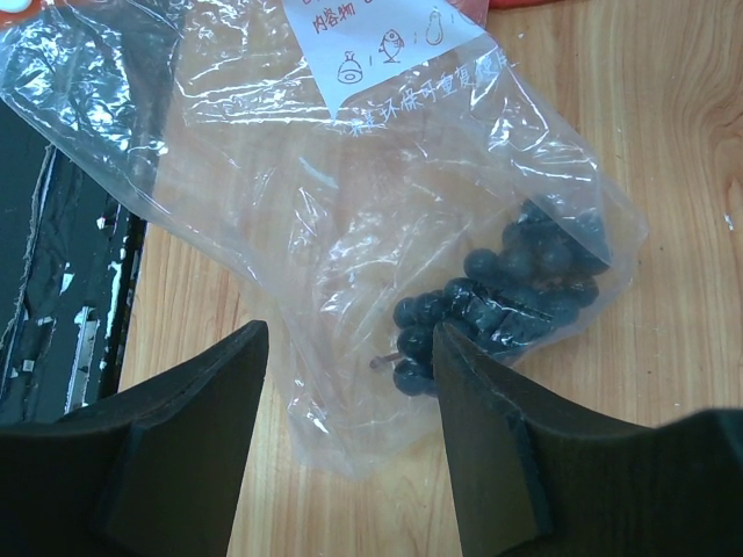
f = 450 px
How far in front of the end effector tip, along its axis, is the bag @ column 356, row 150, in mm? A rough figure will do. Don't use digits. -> One hundred sixty-seven millimetres
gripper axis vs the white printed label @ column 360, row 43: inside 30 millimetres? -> No
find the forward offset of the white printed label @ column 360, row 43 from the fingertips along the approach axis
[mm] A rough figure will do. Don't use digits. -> One hundred millimetres
